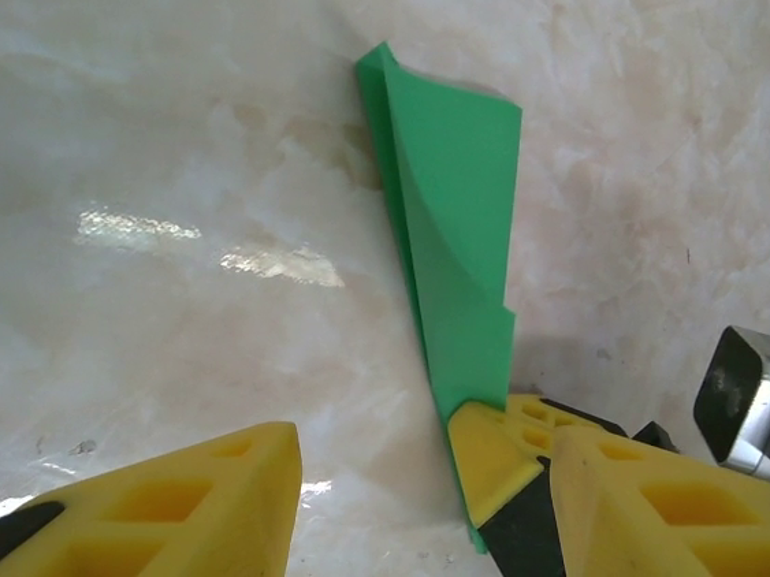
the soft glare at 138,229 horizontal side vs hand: left
